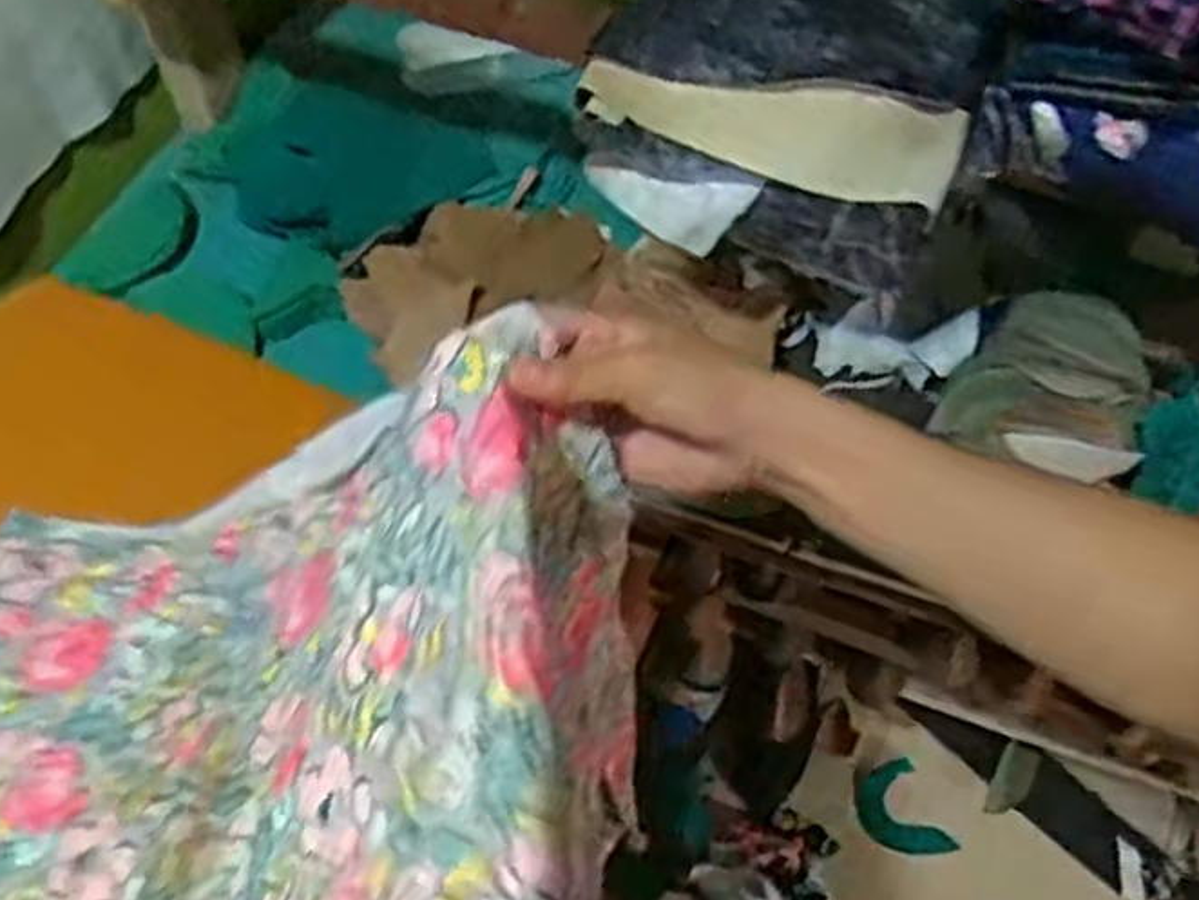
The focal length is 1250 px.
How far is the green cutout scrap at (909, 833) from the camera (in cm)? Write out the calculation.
Opposite edges: (877, 765), (931, 857)
Actual span ≈ 11.3 cm
Apparent span = √((931 - 877)² + (857 - 765)²) = 107 px
Depth = focal length × actual span / apparent span = 1250 × 11.3 / 107 = 132.0 cm
